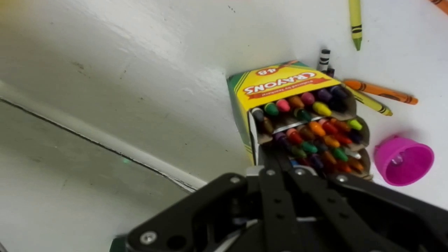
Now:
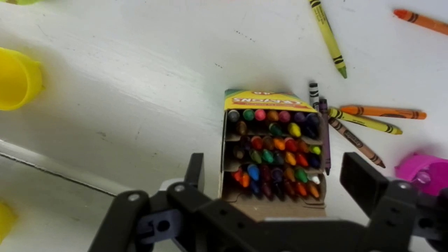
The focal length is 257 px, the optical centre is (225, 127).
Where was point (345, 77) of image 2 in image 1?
[358, 49]
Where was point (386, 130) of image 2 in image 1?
[379, 110]
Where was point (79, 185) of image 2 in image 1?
[45, 122]
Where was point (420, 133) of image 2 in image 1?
[406, 117]
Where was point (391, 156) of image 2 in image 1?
[376, 135]
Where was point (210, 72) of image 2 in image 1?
[220, 15]
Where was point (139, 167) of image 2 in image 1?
[119, 111]
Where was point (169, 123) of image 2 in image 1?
[163, 66]
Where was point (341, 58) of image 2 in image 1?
[360, 27]
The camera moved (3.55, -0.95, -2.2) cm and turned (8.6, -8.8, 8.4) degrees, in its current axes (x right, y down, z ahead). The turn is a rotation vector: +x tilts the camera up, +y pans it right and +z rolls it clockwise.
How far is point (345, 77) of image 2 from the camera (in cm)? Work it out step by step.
Same point in image 1: (358, 49)
Lens distortion: small
Without the rotation = (358, 49) rotated by (-8.6, 8.8, -8.4) degrees = (394, 62)
Disparity in x = 394 - 345 = 49 px
Pixels from centre = 394 - 225 = 169 px
Depth = (focal length × move right - pixels from centre × move ahead) / disparity = (257 × 3.55 - 169 × (-2.2)) / 49 = (912.35 - (-371.8)) / 49 = 1284.15 / 49 = 26.2 cm
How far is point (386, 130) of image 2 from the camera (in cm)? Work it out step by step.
Same point in image 1: (379, 110)
Lens distortion: small
Without the rotation = (379, 110) rotated by (-8.6, 8.8, -8.4) degrees = (435, 121)
Disparity in x = 435 - 386 = 49 px
Pixels from centre = 435 - 225 = 210 px
Depth = (focal length × move right - pixels from centre × move ahead) / disparity = (257 × 3.55 - 210 × (-2.2)) / 49 = (912.35 - (-462)) / 49 = 1374.35 / 49 = 28.0 cm
